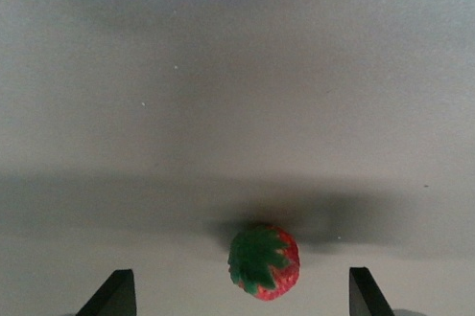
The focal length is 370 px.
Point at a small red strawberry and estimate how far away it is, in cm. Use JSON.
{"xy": [263, 257], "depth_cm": 15.9}
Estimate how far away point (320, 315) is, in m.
0.20
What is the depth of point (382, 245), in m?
0.17
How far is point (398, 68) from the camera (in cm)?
13.0
